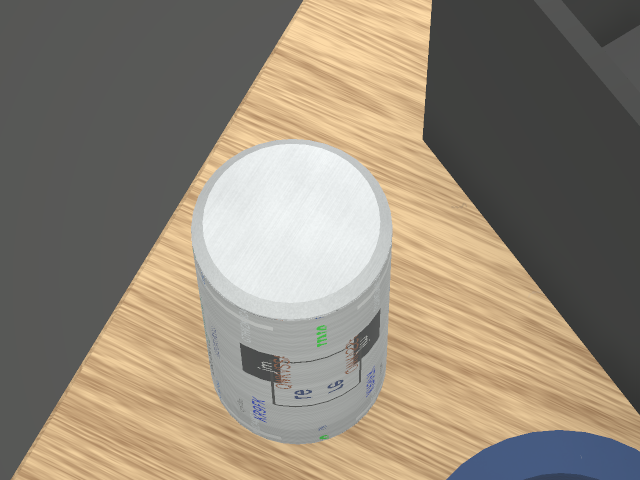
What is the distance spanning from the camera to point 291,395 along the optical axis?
742 mm

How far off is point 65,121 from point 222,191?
3.425 ft

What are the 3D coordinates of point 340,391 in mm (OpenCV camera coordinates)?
(7, 53, 749)

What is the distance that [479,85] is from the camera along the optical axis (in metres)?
0.76

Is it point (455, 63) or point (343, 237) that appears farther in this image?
point (455, 63)

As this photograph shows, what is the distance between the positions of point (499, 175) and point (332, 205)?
0.11 m

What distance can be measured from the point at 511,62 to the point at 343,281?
99 mm

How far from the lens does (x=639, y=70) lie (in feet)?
2.80

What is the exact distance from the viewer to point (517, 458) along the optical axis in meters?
0.76

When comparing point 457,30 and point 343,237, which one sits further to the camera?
point 457,30

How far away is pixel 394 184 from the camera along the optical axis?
83.7 centimetres

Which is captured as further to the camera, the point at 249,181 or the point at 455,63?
the point at 455,63

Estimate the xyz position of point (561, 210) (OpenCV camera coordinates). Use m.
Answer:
(0.085, -0.010, 0.751)

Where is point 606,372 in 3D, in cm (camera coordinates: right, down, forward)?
(10.8, 5.0, 80.0)

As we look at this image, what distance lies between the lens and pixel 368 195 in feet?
2.29

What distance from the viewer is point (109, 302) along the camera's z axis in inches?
65.11

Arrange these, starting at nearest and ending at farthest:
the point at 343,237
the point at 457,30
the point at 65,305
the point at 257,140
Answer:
the point at 343,237, the point at 457,30, the point at 257,140, the point at 65,305

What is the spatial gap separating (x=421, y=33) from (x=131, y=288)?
0.528 feet

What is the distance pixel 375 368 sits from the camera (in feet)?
2.50

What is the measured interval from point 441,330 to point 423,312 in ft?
0.03

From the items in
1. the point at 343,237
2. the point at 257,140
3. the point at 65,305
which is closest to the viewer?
the point at 343,237

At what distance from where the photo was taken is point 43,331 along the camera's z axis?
1.64 meters

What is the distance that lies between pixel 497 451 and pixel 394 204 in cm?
11.9
